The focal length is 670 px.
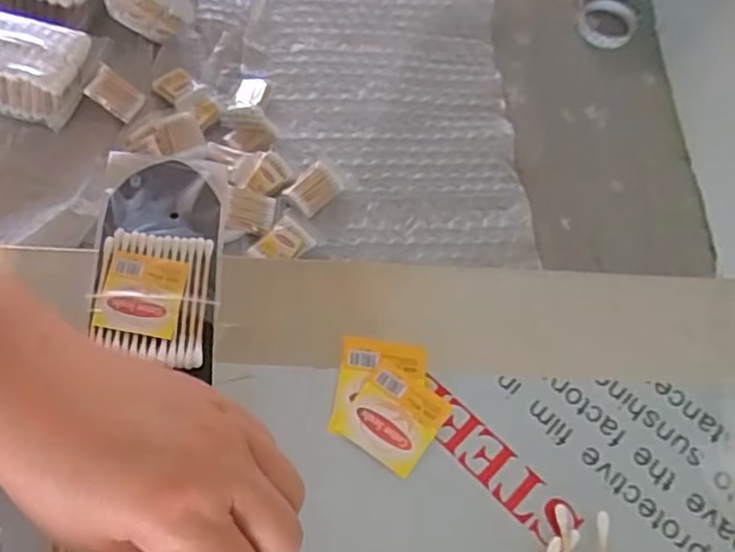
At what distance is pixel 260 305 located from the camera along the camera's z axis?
1.095 feet

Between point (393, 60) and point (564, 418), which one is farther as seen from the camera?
point (393, 60)

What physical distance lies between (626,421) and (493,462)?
0.07m

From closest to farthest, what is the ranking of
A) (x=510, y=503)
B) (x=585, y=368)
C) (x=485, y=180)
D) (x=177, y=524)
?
(x=177, y=524), (x=510, y=503), (x=585, y=368), (x=485, y=180)

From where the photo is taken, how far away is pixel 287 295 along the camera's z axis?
341 millimetres

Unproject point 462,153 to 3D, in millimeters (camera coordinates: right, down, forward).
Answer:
(125, -168, 986)

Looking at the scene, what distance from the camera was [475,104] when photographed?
3.400 ft

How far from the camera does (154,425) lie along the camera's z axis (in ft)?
0.69

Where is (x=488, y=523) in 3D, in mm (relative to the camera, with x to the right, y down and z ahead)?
(52, 110, 304)

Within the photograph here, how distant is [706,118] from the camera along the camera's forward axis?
42.34 inches

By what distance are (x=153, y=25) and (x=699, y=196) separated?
0.81 m

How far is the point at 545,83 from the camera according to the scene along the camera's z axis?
1.09m

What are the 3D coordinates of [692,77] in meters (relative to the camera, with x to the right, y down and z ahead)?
(0.457, -0.283, 1.092)

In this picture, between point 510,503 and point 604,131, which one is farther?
point 604,131

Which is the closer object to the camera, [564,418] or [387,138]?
[564,418]

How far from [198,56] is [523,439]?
0.84 metres

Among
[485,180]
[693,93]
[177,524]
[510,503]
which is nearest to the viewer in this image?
[177,524]

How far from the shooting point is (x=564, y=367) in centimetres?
34.8

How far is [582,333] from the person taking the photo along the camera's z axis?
1.172 feet

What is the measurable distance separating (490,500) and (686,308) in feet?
0.49

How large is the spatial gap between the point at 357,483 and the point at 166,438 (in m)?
0.11

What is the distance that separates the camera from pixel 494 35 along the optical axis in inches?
43.12

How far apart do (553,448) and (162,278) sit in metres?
0.20
